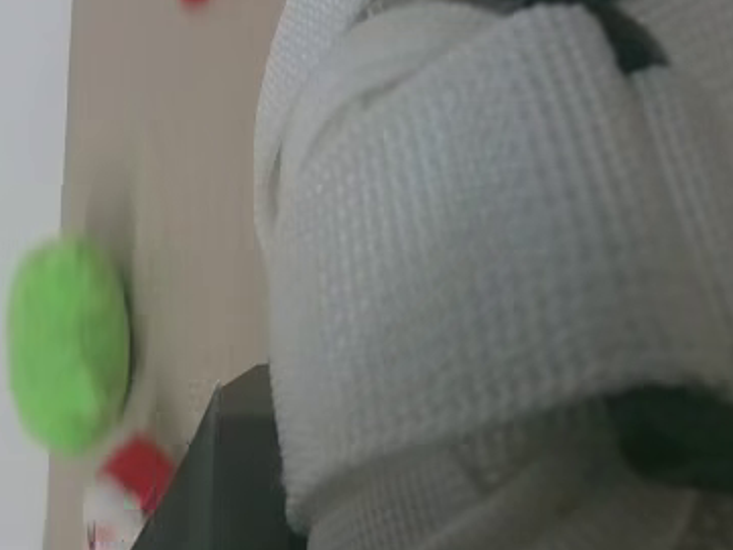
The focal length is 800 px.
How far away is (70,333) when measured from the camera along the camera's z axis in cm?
36.7

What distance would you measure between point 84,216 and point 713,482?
1.469ft

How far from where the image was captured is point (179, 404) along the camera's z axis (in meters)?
0.33

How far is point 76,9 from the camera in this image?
1.622ft

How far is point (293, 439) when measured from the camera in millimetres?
61

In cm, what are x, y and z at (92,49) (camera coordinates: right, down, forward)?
(-16.0, -13.3, 46.5)

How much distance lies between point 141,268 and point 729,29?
32.5cm

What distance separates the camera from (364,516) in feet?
0.19

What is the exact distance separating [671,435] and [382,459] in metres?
0.02

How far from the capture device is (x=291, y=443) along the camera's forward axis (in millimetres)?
61

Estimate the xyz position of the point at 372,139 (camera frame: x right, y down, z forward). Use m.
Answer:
(0.000, -0.010, 0.062)

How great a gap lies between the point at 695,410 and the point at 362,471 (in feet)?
0.08

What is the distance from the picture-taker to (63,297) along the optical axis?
368 mm

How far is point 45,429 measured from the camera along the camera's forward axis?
0.38 m

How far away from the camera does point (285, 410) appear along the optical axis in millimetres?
63

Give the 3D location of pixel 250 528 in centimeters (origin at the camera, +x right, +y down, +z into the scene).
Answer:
(-0.9, 1.9, 5.9)
